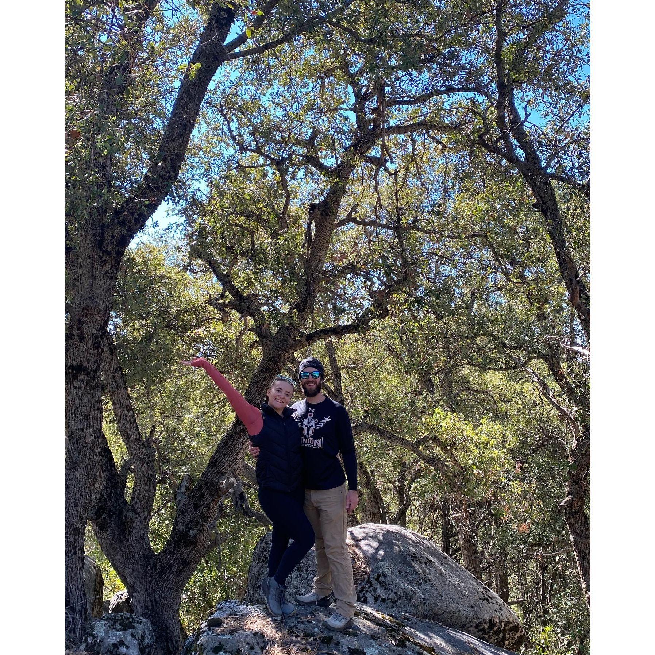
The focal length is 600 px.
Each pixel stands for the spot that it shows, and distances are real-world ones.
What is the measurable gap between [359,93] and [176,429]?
7917 millimetres

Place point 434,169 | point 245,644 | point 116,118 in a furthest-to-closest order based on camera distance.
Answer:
1. point 434,169
2. point 116,118
3. point 245,644

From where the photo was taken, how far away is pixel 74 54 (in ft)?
17.8

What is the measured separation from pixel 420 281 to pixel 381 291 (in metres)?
0.93

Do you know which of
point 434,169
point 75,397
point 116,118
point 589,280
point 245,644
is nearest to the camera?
point 245,644

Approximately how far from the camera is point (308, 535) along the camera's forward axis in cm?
444

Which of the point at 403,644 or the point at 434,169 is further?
the point at 434,169

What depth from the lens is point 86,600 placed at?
6.68 metres

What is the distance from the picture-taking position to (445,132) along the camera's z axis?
9.62 metres

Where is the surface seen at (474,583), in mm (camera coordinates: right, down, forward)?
(1816, 3164, 7352)

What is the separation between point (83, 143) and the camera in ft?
19.1

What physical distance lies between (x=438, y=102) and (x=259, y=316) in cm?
497

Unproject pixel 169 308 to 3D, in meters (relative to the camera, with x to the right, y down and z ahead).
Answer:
(-2.79, -0.33, 10.51)

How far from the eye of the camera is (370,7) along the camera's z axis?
26.2 ft

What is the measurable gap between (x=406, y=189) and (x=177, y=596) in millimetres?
8144

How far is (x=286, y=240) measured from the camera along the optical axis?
28.9ft

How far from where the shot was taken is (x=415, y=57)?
7.35m

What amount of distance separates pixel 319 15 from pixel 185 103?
207 cm

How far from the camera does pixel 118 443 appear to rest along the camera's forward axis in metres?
15.2

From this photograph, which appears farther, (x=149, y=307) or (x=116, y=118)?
(x=149, y=307)

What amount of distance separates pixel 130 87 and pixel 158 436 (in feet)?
24.3

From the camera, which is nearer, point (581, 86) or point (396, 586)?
point (396, 586)

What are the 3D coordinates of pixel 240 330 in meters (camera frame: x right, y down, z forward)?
(-1.68, 0.06, 11.55)
